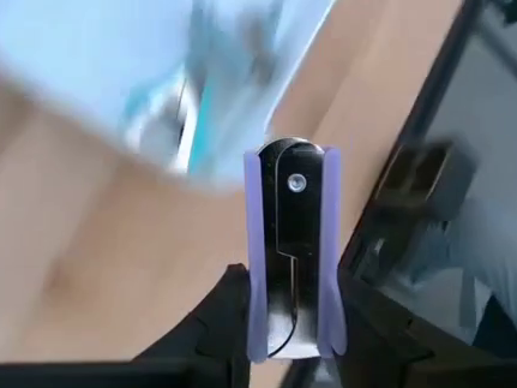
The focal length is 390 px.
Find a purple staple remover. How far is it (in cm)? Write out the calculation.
Pixel: (293, 168)
Edges: (293, 138), (297, 357)
Apparent span = √((297 − 293)² + (357 − 138)²) = 219 px
Actual span ≈ 5.3 cm
Depth = focal length × actual span ÷ apparent span = 390 × 5.3 ÷ 219 = 9.4 cm
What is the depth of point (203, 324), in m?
0.071
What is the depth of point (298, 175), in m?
0.087
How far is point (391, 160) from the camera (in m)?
0.253
